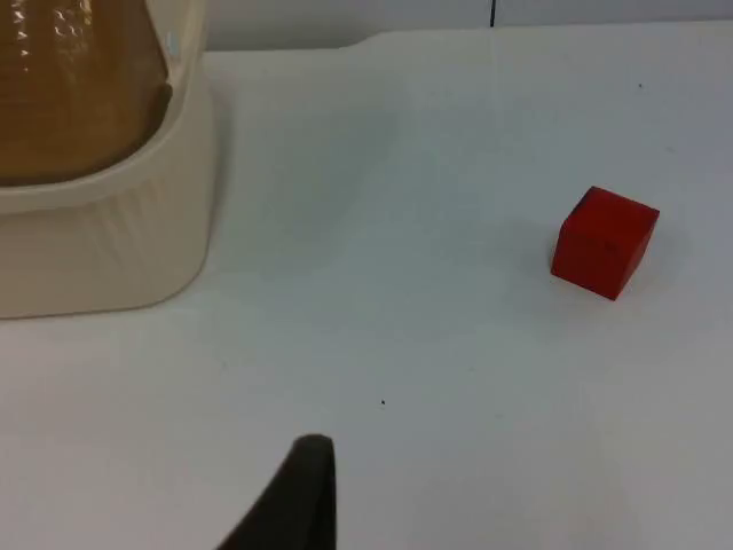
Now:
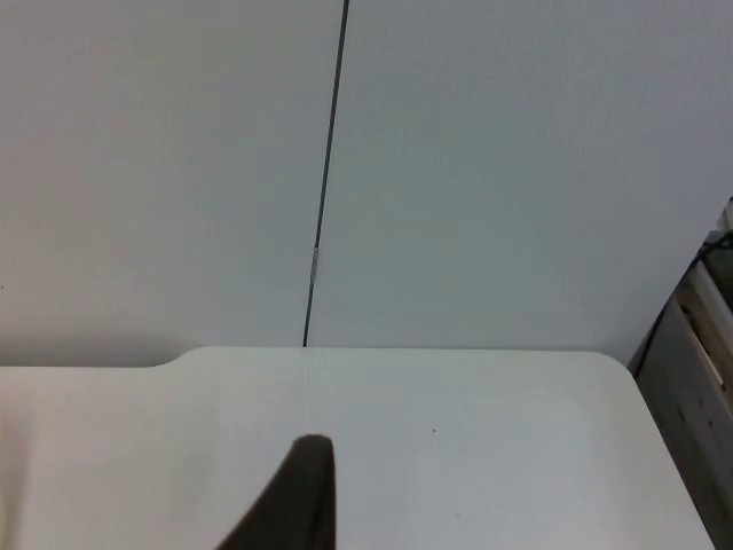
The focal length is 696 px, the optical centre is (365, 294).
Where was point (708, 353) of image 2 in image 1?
out of view
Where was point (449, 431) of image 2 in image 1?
[658, 87]
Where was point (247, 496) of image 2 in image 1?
[439, 140]
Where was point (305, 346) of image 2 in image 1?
[492, 26]
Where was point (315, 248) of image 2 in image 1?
out of view
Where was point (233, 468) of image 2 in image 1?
[423, 120]
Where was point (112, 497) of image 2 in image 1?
[310, 141]
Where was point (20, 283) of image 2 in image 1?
out of view
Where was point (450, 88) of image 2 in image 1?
out of view
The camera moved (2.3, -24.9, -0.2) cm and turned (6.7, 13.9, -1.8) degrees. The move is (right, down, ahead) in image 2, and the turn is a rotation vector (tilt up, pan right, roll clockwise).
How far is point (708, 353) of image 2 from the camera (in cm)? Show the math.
Same point in image 1: out of view, so can't triangulate
Depth by eye ≈ 91.8 cm
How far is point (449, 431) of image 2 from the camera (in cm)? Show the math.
Same point in image 1: (658, 87)
Lens distortion: small
Without the rotation = (658, 87) rotated by (-6.7, -13.9, 1.8) degrees = (474, 190)
Parallax in y = 190 - 431 = -241 px
Pixels from centre = 190 - 294 = -104 px
Depth = (focal length * move down - pixels from centre * move ahead) / parallax = (696 * (-24.9) - (-104) * (-0.2)) / (-241) = (-17330.4 - 20.8) / (-241) = -17351.2 / (-241) = 72.0 cm
